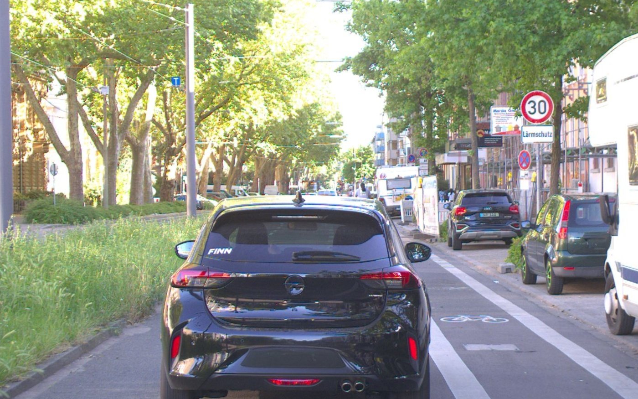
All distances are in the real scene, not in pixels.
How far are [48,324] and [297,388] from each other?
19.2 feet

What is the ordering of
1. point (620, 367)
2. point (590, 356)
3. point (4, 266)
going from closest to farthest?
point (620, 367) → point (590, 356) → point (4, 266)

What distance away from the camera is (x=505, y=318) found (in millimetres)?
19300

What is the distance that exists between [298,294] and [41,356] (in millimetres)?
3808

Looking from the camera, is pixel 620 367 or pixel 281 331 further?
pixel 620 367

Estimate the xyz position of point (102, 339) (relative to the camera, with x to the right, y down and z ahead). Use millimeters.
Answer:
(-2006, 1295, 14531)

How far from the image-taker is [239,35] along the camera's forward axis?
78.3m

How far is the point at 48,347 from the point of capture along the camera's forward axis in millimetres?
12932

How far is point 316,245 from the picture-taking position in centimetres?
939

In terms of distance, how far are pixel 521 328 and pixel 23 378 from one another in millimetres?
8066

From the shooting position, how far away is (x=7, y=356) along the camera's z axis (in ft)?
39.2

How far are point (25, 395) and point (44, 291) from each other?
4838 mm

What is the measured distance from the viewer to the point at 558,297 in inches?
914

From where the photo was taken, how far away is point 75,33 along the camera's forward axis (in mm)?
74937

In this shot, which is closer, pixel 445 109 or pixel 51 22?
pixel 445 109

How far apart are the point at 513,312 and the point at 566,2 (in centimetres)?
961

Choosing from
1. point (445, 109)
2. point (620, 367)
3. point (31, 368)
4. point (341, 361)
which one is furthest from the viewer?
point (445, 109)

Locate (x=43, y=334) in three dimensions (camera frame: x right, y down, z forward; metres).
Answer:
(-2.45, 1.19, 13.96)

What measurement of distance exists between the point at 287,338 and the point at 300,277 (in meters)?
0.37

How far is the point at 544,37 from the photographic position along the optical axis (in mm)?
27460

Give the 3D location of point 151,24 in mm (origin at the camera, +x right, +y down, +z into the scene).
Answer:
(-8272, -8584, 77353)

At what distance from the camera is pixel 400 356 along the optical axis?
29.6 feet

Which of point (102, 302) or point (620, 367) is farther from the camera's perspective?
point (102, 302)
